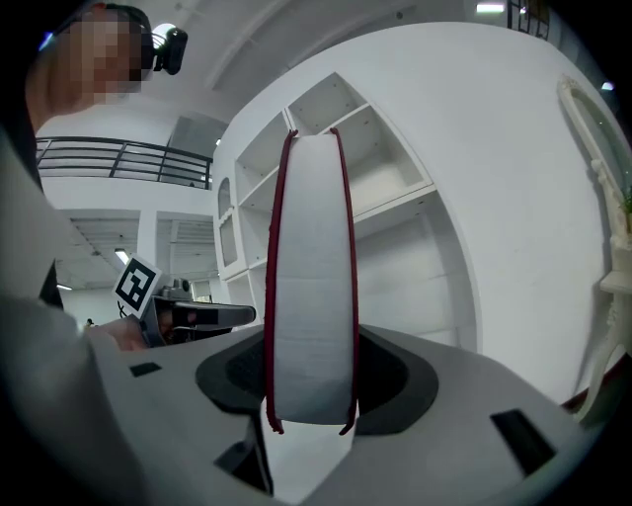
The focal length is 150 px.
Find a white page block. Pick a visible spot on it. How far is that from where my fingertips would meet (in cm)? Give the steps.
Where the fingertips would meet: at (306, 321), depth ≈ 10.7 cm
White page block: at (314, 286), depth ≈ 8.4 cm
Forward = object depth − fingertip depth = 8.4 − 10.7 = -2.3 cm
Right of the fingertips ≈ 0.6 cm
Down from the fingertips ≈ -3.3 cm
Total distance = √(forward² + right² + down²) = √((-2.3)² + 0.6² + (-3.3)²) = 4.1 cm
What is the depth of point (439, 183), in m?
0.252
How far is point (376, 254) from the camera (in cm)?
59.0
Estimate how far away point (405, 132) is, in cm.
28.1
